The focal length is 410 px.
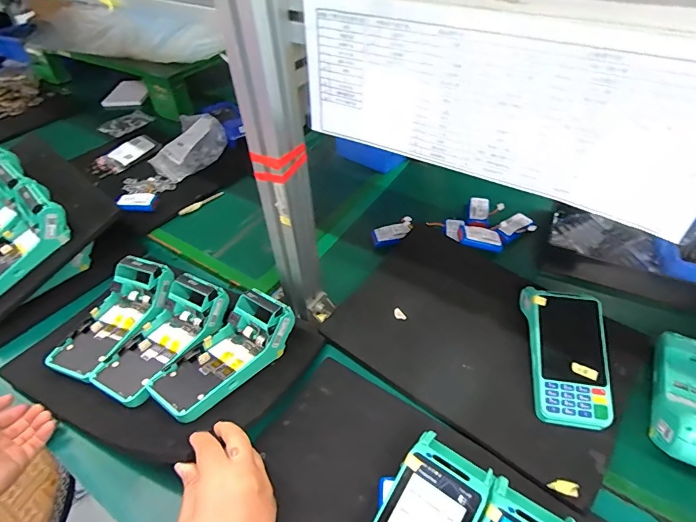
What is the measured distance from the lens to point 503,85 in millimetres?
273

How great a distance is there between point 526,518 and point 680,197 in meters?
0.282

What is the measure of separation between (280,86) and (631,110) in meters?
0.265

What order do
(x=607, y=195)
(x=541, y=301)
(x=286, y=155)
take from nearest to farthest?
(x=607, y=195) < (x=286, y=155) < (x=541, y=301)

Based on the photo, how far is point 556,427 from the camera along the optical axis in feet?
1.486

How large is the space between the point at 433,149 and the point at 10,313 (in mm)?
639

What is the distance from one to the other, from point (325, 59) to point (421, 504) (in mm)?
399

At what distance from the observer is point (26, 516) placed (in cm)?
67.4

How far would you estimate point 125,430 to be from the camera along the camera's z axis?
0.436m

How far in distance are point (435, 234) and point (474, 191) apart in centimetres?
15.9

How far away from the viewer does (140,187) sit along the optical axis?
793 millimetres

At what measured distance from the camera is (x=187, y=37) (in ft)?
3.563

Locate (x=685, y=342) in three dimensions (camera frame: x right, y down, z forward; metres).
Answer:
(0.404, 0.098, 0.485)

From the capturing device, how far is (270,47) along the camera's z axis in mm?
333

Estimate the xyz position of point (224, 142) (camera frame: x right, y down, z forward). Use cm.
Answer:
(-26.1, -25.0, 85.6)

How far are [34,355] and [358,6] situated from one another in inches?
22.89

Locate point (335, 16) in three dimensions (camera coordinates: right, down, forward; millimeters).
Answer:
(-9, -187, 311)

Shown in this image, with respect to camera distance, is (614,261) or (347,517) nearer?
(347,517)

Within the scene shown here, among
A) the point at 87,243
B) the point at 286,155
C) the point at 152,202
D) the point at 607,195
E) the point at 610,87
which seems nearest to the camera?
the point at 610,87

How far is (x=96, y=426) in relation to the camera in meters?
0.448

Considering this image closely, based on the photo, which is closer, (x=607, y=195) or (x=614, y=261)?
(x=607, y=195)

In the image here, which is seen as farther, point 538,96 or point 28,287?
point 28,287

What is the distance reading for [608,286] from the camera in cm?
59.0
